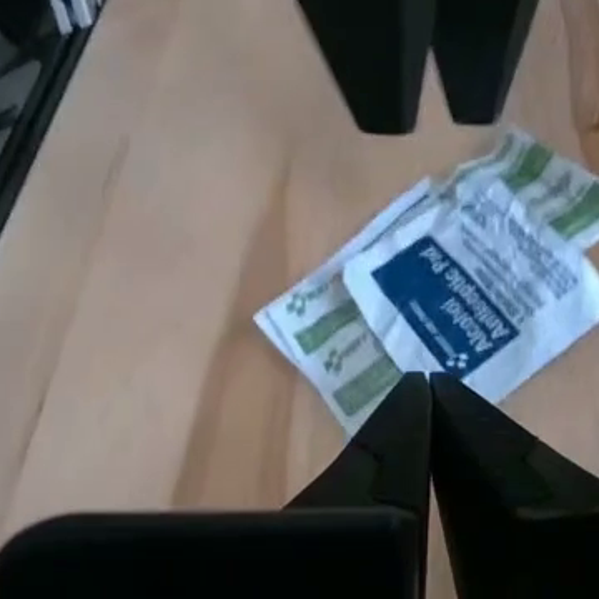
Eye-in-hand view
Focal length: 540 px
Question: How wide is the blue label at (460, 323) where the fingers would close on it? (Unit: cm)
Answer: Roughly 1.8 cm.

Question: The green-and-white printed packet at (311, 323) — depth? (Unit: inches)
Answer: 5.4 in from the camera.

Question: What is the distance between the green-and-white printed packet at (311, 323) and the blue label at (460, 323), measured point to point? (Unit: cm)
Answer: I'd say 3.8 cm.

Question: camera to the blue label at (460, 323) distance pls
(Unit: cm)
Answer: Looks like 12.5 cm.

